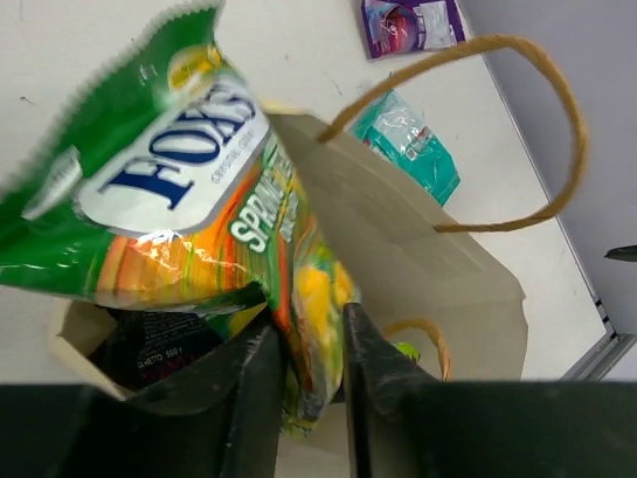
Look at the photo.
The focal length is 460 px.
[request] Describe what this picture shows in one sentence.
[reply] A dark gripper holds a green and orange Fox's candy packet over an open paper bag with twisted handles on a white surface, with a purple packet and a teal packet lying nearby.
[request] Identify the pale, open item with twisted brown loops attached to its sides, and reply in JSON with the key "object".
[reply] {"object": "paper bag"}
[request] For the paper bag at [416, 262] and the green packet at [177, 209], how much farther from the camera is the first?
[reply] About 0.16 meters.
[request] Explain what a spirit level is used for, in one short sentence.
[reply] A spirit level is used to check whether a surface is perfectly horizontal or vertical.
